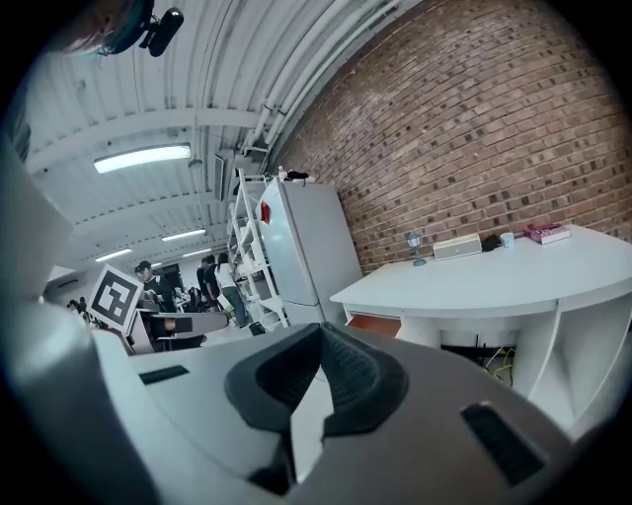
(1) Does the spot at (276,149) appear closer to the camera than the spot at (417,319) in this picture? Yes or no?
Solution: No
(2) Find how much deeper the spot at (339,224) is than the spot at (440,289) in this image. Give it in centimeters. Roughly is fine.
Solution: 75
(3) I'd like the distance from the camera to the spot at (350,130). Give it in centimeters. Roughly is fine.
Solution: 104
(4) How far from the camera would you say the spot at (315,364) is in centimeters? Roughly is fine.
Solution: 10
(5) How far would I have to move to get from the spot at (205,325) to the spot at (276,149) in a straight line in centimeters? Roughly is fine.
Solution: 248
